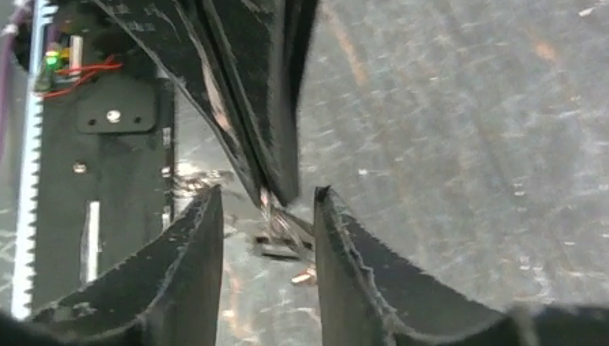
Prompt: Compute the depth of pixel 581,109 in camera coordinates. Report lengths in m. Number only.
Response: 0.521

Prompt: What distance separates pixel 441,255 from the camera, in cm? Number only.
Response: 49.3

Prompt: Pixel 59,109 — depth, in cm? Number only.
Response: 50.5

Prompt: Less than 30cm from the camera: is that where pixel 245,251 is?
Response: no

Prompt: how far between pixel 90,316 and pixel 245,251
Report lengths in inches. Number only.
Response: 16.5

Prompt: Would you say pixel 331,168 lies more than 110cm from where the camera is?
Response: no

